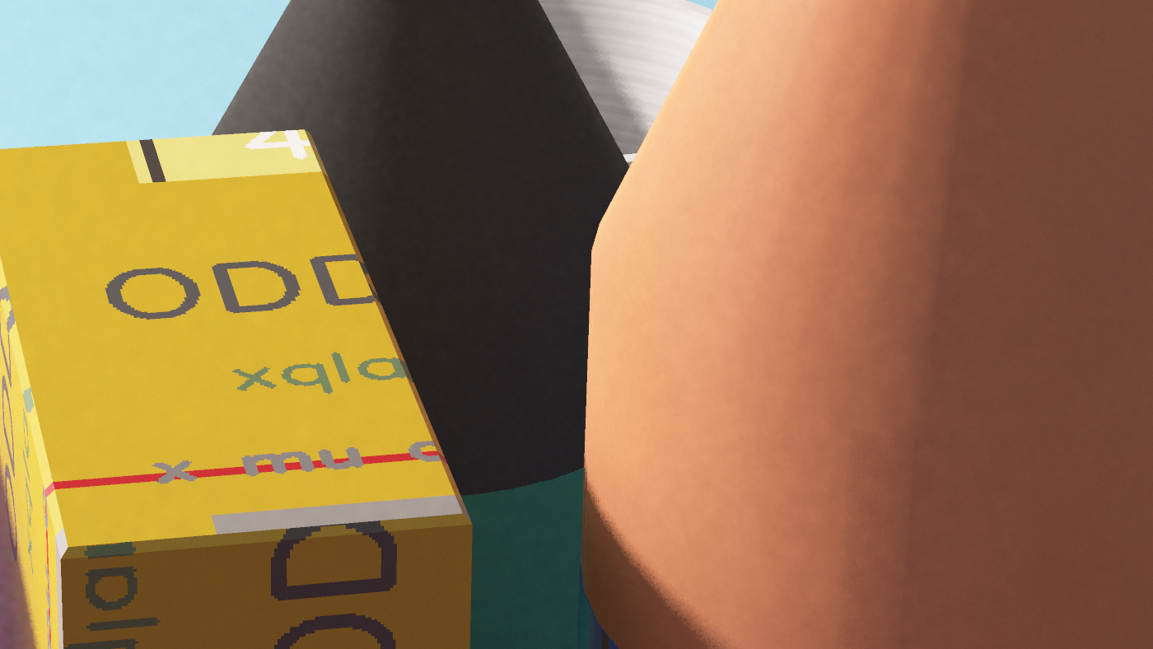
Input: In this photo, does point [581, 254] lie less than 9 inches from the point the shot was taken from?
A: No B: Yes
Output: A: No
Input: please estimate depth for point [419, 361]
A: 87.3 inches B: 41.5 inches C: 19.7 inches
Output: C: 19.7 inches
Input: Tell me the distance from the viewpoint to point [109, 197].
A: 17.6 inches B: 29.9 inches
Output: A: 17.6 inches
